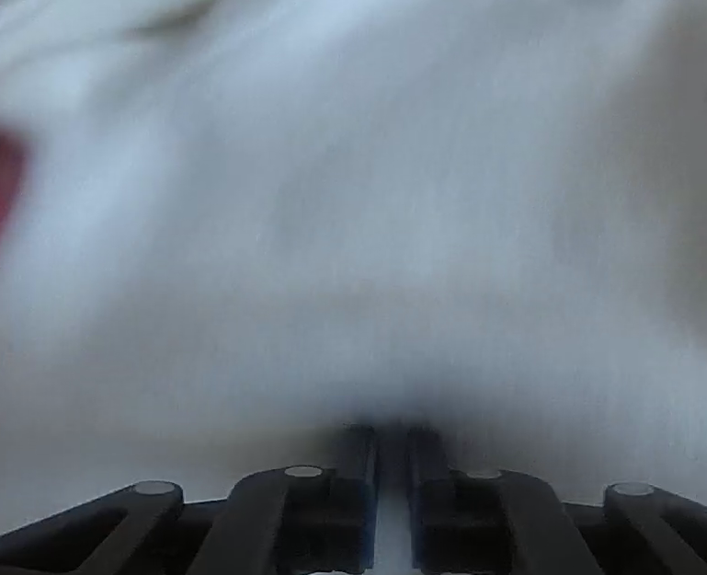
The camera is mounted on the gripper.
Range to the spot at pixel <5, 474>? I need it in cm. 14.9 cm
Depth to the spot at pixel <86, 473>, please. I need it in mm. 148 mm
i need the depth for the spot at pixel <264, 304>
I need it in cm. 16.6 cm
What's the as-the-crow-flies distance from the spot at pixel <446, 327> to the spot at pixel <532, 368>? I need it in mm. 22 mm
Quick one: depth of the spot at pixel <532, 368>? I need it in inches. 5.8 in
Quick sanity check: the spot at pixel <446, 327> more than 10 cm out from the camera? yep
